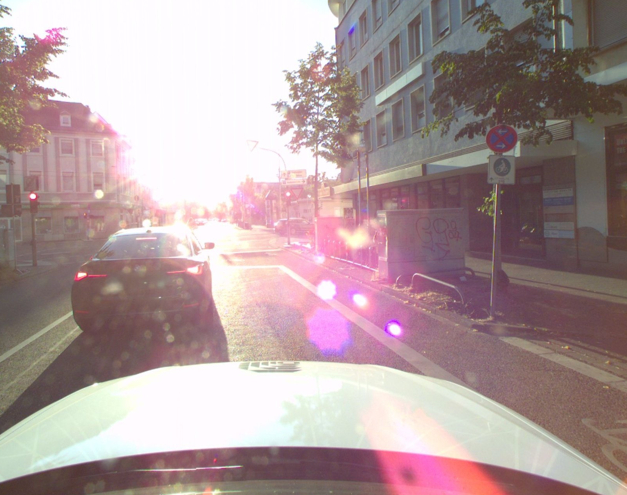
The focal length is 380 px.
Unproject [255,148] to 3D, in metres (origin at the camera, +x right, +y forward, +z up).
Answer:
(-3.42, 21.01, 5.59)

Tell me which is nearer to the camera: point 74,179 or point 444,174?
point 444,174

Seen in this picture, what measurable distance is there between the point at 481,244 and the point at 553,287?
261 inches

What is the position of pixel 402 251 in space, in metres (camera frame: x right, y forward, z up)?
(2.00, 9.28, -0.06)

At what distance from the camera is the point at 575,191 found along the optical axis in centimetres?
1024

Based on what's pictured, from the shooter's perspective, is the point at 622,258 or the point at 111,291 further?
the point at 622,258

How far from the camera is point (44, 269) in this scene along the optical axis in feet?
42.2

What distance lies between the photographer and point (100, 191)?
124 ft

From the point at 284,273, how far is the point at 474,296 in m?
5.23

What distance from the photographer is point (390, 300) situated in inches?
288

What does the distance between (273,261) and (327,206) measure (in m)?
44.4

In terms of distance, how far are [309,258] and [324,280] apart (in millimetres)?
4902

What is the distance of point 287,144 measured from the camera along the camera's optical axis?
1652cm

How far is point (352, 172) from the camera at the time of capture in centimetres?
2430

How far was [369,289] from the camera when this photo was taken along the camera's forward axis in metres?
8.46

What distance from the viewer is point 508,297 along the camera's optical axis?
6868 millimetres

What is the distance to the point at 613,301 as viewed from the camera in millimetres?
6880

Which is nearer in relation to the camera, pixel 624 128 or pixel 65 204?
pixel 624 128

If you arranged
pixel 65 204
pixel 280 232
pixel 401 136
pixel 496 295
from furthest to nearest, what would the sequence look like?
1. pixel 65 204
2. pixel 280 232
3. pixel 401 136
4. pixel 496 295

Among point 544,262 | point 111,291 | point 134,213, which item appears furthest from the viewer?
point 134,213

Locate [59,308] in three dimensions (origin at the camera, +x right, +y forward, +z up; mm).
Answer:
(-4783, 6609, -1137)

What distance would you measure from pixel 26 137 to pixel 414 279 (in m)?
10.9

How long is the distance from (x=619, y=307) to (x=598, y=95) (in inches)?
123
